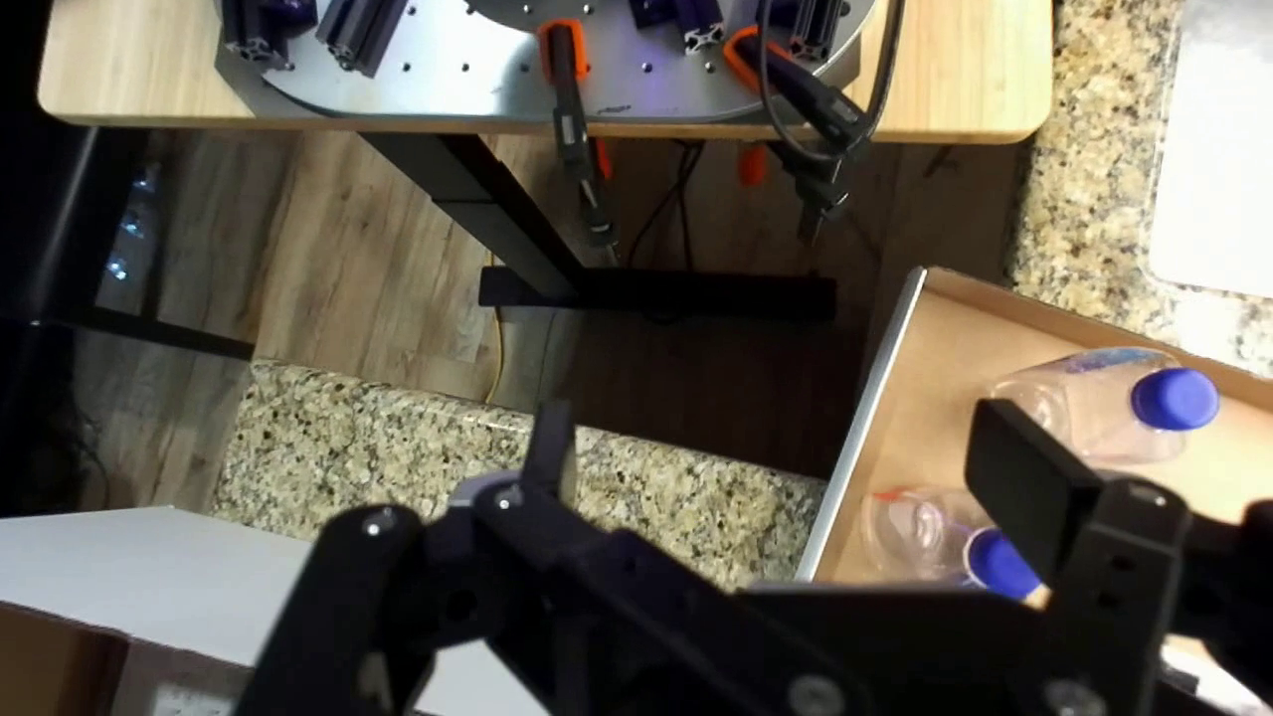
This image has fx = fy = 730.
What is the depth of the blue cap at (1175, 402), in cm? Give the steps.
Actual size ≈ 3.0 cm
Endpoints: (1175, 368), (1175, 430)
Size in pixels = 430 - 368 = 62 px
Distance from the camera = focal length × actual size / size in pixels = 730 × 3.0 / 62 = 35.3 cm
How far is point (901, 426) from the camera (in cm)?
53.1
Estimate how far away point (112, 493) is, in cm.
146.5
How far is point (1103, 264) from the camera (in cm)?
53.7
